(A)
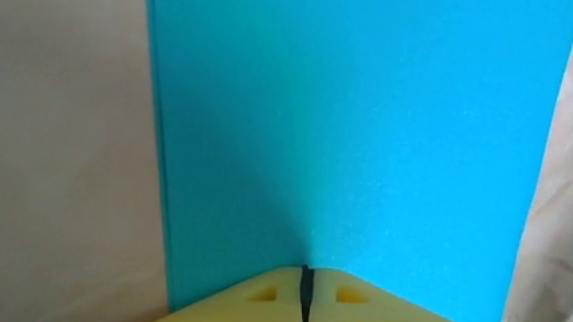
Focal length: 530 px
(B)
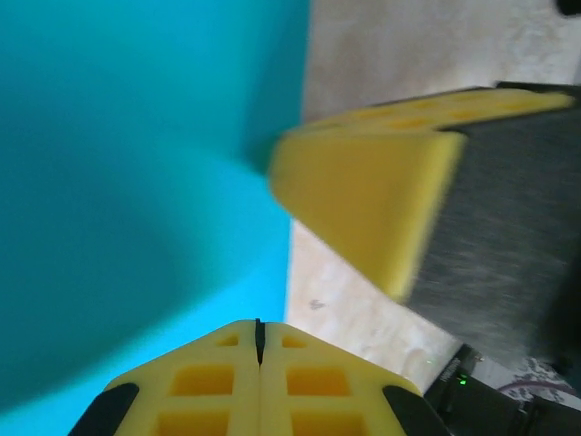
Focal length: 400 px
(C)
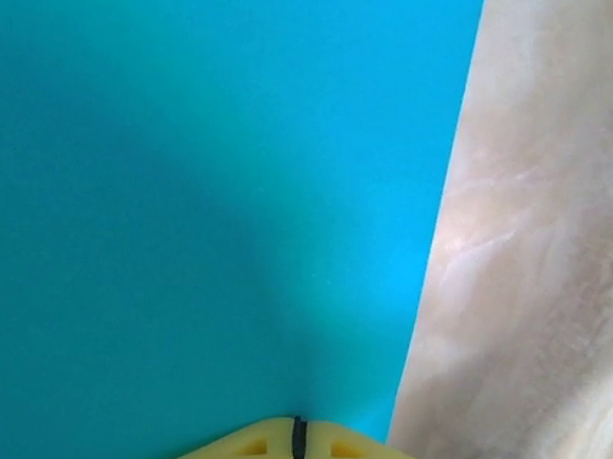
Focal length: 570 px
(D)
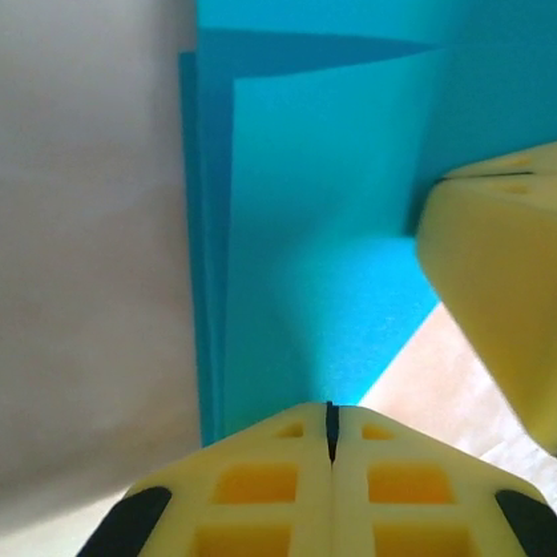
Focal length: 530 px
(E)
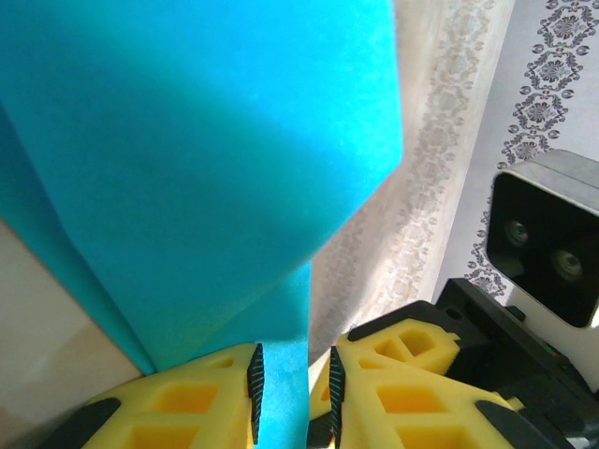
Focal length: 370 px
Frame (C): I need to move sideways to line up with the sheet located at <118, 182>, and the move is 1.9 cm left.
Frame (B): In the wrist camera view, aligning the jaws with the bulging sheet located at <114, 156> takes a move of 3.2 cm left and 4.3 cm up.
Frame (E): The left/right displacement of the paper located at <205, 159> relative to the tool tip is 1.6 cm left.
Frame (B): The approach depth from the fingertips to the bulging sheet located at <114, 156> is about 1.2 cm.
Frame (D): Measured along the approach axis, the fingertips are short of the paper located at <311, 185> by 0.5 cm.
